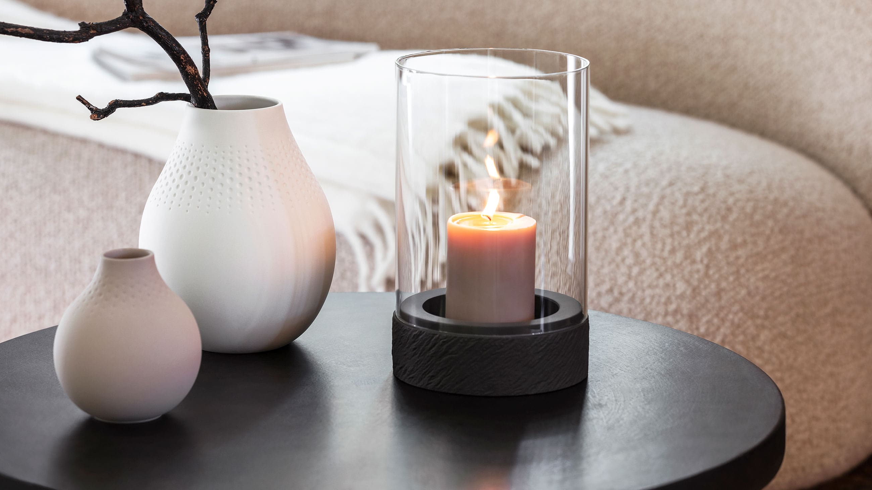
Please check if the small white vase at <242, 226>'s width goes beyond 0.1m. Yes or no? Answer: yes
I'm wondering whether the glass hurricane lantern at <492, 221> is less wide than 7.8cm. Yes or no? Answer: no
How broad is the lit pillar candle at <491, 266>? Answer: I'd put it at 6.9cm.
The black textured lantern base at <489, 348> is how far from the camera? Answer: About 123.0cm.
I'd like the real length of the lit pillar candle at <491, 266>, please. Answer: Around 10.3cm long.
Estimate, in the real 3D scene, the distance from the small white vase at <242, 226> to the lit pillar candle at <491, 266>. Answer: Roughly 21.4cm.
